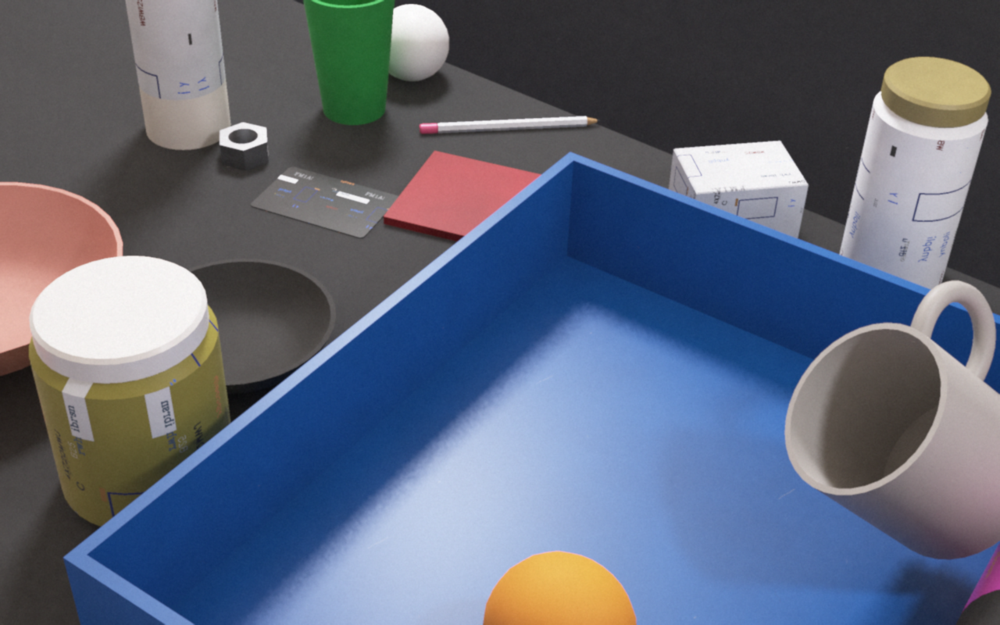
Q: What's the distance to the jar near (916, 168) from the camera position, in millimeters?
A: About 788 mm.
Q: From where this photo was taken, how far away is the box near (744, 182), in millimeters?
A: About 862 mm.
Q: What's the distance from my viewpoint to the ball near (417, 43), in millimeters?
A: About 1014 mm.
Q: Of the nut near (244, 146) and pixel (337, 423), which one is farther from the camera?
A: The nut near (244, 146).
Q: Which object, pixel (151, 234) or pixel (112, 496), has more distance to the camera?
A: Pixel (151, 234).
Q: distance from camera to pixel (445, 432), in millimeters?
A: About 747 mm.
